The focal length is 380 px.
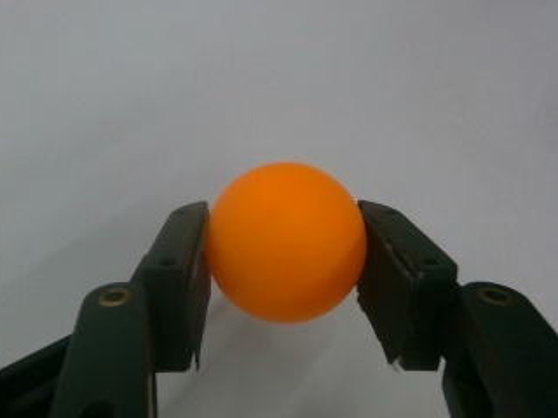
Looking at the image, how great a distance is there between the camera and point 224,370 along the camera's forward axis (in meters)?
0.127

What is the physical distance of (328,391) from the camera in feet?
0.437

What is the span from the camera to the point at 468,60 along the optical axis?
0.272 meters

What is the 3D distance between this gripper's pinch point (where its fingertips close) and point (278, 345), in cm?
4.7

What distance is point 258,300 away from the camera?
0.246ft

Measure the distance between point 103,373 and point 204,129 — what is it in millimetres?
144

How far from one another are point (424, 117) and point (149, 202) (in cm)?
16.4

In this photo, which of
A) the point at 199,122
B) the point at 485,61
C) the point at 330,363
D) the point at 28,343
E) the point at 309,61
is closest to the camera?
the point at 28,343

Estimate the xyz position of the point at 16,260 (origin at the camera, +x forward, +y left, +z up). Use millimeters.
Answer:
(126, 93, -18)

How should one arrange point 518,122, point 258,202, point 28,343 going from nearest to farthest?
point 258,202 → point 28,343 → point 518,122

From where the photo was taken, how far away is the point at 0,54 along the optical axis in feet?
0.559

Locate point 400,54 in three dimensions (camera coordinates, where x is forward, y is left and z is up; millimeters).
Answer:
(255, -79, 101)

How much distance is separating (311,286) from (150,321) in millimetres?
30

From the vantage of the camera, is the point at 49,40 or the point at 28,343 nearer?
the point at 28,343

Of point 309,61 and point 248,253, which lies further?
point 309,61

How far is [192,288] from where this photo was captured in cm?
7.4

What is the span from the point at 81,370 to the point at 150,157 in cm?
12.6

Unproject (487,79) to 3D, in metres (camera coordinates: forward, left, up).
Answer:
(0.266, -0.139, 0.087)

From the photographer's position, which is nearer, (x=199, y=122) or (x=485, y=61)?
(x=199, y=122)

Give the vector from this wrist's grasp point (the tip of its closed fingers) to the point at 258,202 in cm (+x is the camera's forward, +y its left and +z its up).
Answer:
(-4.3, 0.3, 0.9)

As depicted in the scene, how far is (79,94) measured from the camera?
0.559 feet

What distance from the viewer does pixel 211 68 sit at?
0.665 feet

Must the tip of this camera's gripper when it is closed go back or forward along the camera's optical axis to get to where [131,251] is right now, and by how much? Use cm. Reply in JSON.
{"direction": "forward", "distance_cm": 2.5}

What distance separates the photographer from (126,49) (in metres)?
0.194

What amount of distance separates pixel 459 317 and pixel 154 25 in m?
0.214

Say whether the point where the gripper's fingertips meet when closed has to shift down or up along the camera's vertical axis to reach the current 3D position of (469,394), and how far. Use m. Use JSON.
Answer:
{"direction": "down", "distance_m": 0.024}

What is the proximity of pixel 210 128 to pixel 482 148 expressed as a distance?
154 mm
